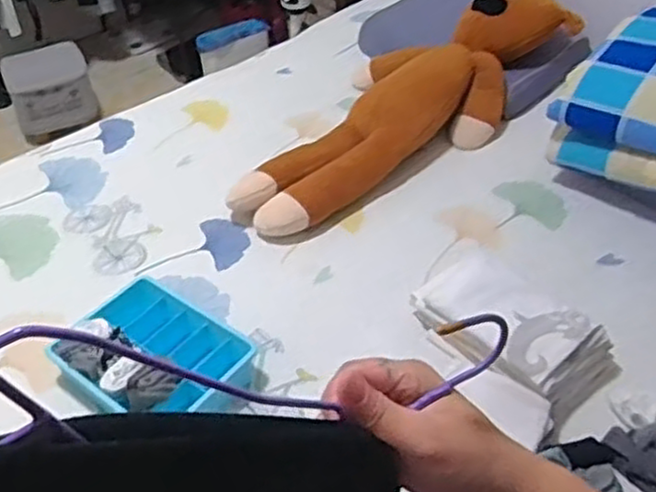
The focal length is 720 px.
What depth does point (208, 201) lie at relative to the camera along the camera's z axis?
64.78 inches

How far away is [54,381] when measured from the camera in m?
1.307

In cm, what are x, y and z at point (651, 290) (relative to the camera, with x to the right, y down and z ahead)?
(59.0, 7.7, 136.5)

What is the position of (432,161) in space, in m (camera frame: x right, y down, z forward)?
(0.255, -0.210, 1.769)

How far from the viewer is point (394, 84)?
1735 millimetres

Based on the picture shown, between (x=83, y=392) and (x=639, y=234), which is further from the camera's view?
(x=639, y=234)

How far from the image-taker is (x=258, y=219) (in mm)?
1542

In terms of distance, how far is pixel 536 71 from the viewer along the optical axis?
5.991 ft

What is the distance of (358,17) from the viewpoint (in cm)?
213.1

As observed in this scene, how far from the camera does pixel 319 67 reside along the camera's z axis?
202.6 centimetres

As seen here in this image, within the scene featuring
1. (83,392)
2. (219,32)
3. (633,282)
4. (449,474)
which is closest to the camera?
(449,474)

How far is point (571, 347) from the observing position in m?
1.199

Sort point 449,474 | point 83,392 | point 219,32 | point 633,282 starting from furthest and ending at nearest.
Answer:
point 219,32 → point 633,282 → point 83,392 → point 449,474

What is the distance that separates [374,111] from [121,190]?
0.620 metres

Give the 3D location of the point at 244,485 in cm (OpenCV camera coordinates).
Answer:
(-10.5, 29.3, 91.8)

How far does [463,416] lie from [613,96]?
120.8 centimetres

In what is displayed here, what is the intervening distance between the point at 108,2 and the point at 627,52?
76.00 inches

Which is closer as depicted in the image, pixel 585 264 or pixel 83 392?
pixel 83 392

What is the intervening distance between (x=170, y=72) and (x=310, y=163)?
1433 mm

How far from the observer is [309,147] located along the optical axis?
1.612 m

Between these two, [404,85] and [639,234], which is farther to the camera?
[404,85]

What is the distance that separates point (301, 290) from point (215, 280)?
17.4cm

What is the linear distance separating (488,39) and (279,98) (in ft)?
1.936
